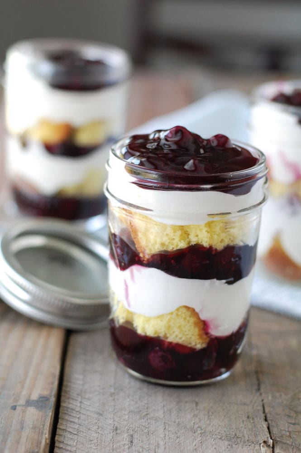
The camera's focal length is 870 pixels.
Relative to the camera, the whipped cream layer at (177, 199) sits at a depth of 36.8 cm.
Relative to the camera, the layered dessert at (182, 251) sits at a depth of 37.4 cm.
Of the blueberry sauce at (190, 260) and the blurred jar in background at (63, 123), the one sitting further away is the blurred jar in background.
